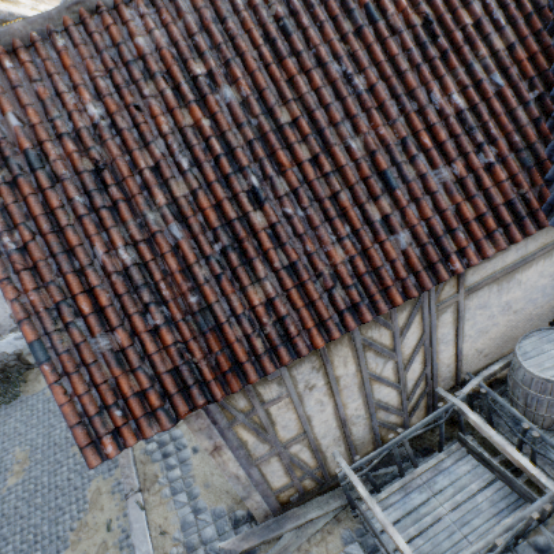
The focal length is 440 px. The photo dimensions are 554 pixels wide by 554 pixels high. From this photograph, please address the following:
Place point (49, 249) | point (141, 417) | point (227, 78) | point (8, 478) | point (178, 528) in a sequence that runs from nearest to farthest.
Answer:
point (141, 417), point (49, 249), point (227, 78), point (178, 528), point (8, 478)

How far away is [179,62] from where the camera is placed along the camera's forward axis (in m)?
4.89

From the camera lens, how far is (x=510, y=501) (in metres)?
5.27

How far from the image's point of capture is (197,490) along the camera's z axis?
6641 millimetres

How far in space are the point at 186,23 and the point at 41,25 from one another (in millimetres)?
1461

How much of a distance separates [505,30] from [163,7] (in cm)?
376

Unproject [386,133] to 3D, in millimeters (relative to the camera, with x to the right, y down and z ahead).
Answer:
(1165, -1491, 4878)

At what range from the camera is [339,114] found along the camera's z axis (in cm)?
492

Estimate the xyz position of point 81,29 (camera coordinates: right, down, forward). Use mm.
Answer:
(-2033, -2528, 4873)

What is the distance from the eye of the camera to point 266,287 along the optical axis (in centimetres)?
441

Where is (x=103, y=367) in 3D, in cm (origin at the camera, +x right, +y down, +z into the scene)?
(-168, 89, 416)

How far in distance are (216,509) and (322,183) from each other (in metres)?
4.97

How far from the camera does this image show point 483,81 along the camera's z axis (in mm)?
5118

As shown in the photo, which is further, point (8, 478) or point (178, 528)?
point (8, 478)

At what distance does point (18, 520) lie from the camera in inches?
278

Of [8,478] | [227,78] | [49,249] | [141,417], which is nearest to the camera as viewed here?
[141,417]

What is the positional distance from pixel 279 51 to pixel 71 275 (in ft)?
10.4

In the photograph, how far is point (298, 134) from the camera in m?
4.82

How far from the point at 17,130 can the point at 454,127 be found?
14.8 feet

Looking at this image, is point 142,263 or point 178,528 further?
point 178,528

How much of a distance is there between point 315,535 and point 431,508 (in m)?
1.61

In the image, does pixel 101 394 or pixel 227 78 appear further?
pixel 227 78

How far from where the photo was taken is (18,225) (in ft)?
14.2
